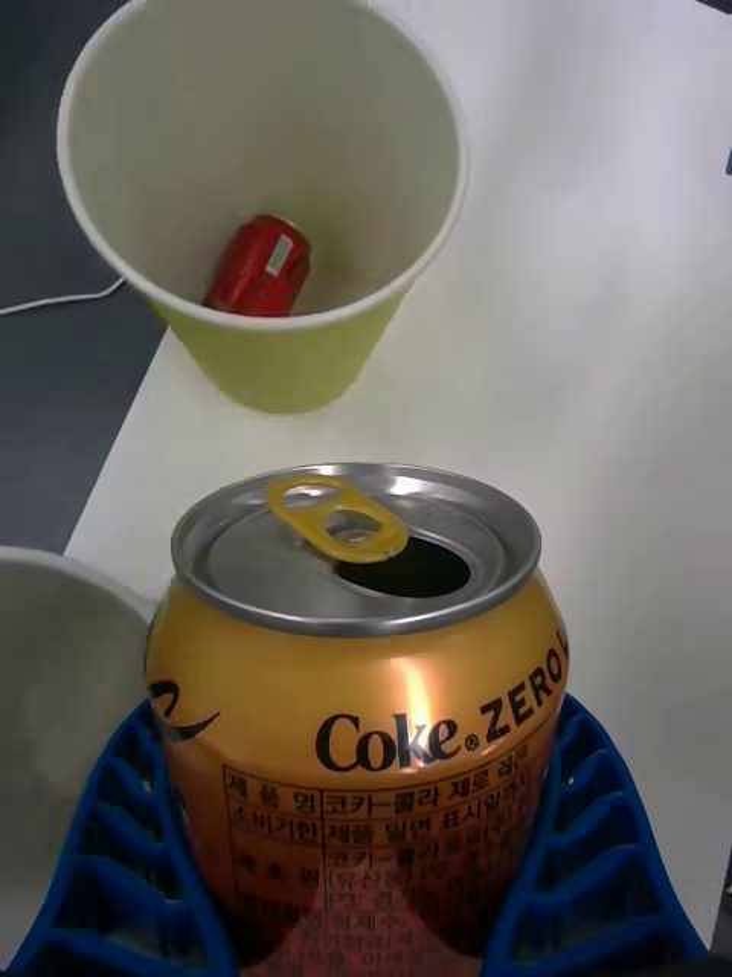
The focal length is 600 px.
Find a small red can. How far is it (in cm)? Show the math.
Position in the image: (255, 264)
Opposite edges: (223, 254), (302, 286)
Size in the image = sqrt((302 - 223)^2 + (286 - 254)^2) = 85 px
Physical size ≈ 7.1 cm
Distance = focal length * physical size / size in the image = 600 * 7.1 / 85 = 50.1 cm
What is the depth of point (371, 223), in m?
0.457
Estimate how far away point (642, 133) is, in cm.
61.5
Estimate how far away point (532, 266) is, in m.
0.573
